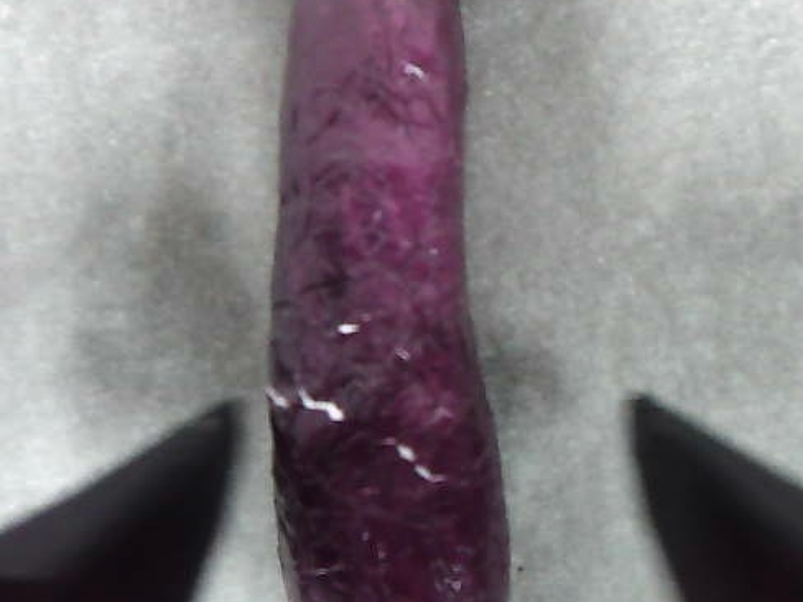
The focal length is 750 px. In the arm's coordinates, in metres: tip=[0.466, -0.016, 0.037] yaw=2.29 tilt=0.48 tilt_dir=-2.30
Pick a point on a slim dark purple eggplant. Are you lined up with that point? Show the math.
Slim dark purple eggplant: at (394, 538)
Spot straight below the gripper: (433, 420)
Gap right in the image ~ -0.005 m
Gap up in the image ~ -0.016 m
Image right, in the arm's axes = (cos(yaw), sin(yaw)) = (cos(2.29), sin(2.29)) = (-0.659, 0.752)
Image up, in the arm's axes = (-sin(yaw), cos(yaw)) = (-0.752, -0.659)
Move = gap right * image right + gap up * image up = -0.005 * (-0.659, 0.752) + (-0.016) * (-0.752, -0.659) = (0.015, 0.007) m
Target = tip + move = (0.466, -0.016) + (0.015, 0.007) = (0.481, -0.009) m
Distance to move = sqrt(0.015**2 + 0.007**2) = 0.017 m
Lined up (within 0.02 m)? 0.017 < 0.02, so yes
